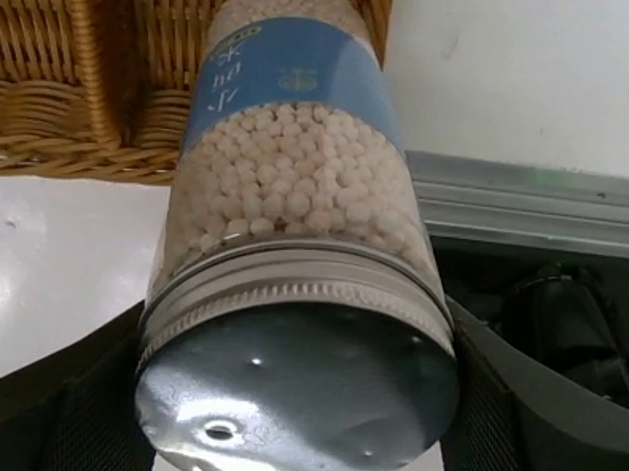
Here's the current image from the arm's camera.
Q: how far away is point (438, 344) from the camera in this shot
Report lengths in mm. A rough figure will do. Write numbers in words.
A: one hundred three millimetres
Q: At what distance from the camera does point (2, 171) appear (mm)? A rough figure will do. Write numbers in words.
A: two hundred fifty-eight millimetres
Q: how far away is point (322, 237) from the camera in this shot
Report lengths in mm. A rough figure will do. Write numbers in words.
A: one hundred nine millimetres
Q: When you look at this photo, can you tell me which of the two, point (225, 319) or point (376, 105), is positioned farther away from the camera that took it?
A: point (376, 105)
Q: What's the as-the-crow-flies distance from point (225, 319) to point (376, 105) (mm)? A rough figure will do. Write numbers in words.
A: eighty-two millimetres
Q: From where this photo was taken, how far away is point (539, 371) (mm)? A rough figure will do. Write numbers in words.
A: ninety-five millimetres
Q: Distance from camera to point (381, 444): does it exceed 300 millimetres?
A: no
